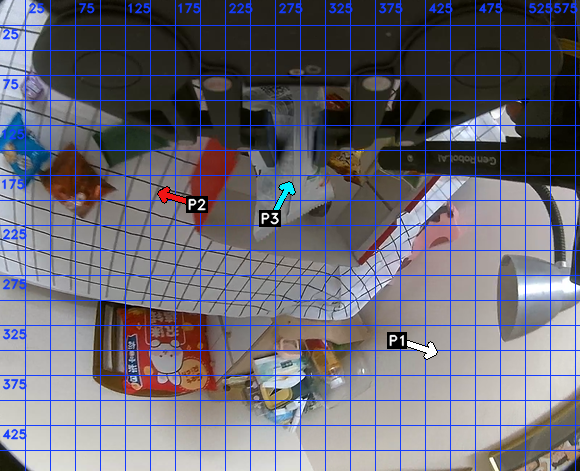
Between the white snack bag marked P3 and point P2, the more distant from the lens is point P2.
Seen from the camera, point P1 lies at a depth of 0.63 m.
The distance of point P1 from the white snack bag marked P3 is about 0.74 m.
